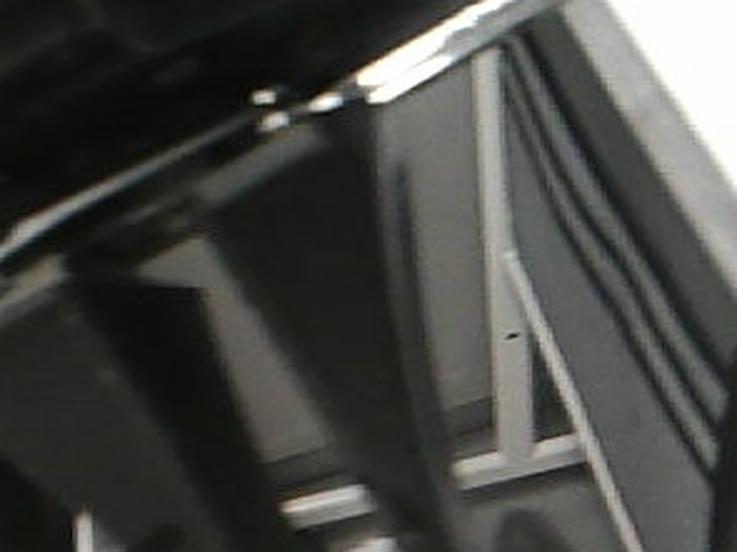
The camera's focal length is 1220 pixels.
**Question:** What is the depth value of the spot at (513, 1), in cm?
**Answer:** approx. 13.6 cm

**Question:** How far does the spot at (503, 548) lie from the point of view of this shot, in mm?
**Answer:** approx. 106 mm

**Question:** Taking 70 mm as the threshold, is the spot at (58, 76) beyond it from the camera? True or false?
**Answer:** true

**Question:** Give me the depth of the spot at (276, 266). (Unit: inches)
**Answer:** approx. 5.2 in

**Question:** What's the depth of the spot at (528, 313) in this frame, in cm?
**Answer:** approx. 101.3 cm

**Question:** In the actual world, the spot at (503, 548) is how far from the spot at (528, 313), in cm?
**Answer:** approx. 91.6 cm

